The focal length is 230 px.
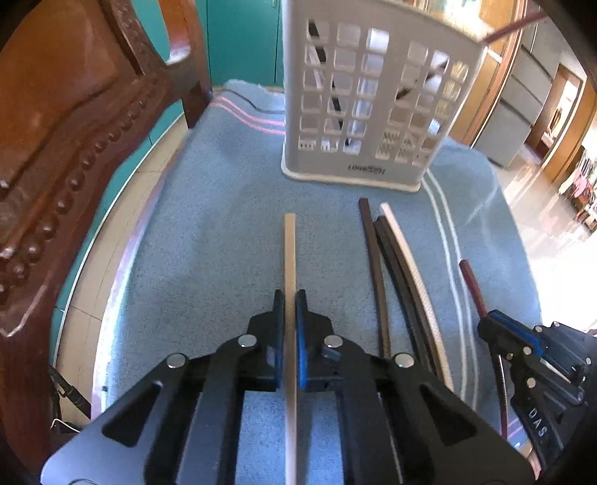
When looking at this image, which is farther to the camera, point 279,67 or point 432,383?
point 279,67

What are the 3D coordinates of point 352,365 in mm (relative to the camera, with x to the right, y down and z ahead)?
(21, 41, 65)

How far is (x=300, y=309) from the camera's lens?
10.6cm

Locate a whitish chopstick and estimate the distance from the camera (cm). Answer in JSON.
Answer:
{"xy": [415, 272], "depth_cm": 14.4}

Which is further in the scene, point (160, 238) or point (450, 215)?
point (450, 215)

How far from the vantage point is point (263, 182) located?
0.185 m

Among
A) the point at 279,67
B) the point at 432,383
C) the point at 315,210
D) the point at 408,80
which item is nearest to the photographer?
the point at 432,383

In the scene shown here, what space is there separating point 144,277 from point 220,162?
0.364 ft

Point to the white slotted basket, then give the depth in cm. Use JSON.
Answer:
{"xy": [369, 112], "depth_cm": 13.4}

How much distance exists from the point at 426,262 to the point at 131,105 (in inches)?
9.47

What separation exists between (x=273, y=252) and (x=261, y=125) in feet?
0.503

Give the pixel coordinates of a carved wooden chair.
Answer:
(74, 131)

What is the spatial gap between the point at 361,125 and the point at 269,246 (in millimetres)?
108

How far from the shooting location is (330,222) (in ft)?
0.551

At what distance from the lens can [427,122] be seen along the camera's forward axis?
0.431 feet

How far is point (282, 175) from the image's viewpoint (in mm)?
192

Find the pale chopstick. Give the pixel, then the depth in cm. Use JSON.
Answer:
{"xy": [290, 254], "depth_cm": 14.9}

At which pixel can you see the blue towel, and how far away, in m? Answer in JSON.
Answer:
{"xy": [209, 239], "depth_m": 0.148}

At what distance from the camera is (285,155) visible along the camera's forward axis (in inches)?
7.20

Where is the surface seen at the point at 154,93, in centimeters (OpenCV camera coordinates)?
(-10.3, -11.3, 12.7)

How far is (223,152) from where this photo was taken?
0.604 ft

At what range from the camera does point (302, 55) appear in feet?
0.339
